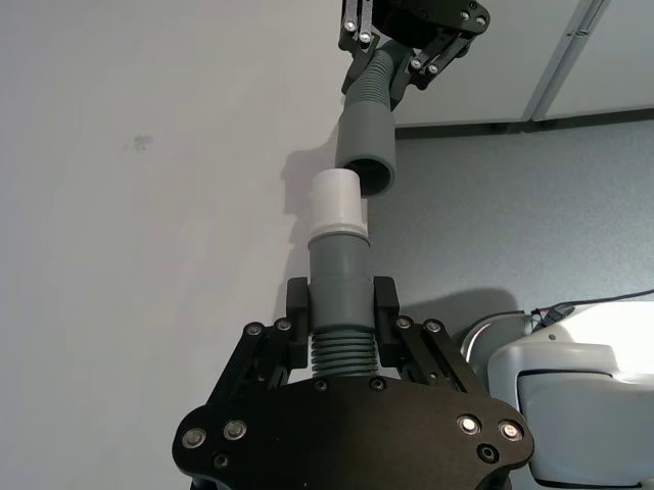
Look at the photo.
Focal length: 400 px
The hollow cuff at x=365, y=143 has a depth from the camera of 20.1 cm.
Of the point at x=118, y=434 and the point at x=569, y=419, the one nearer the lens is the point at x=118, y=434.
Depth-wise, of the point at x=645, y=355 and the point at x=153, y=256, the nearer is the point at x=153, y=256.
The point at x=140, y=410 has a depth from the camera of 24.4 cm.
